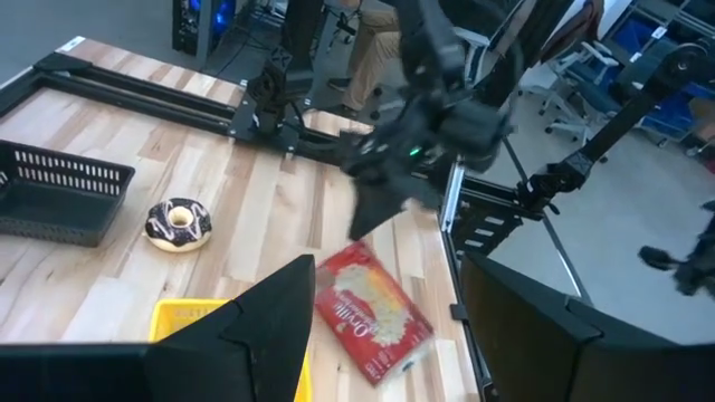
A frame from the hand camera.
- gripper tip distance to the donut: 437mm
- Cam-frame fingertip up/down to face the popcorn bag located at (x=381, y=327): down
- fingers to the popcorn bag forward along the approach axis: 287mm
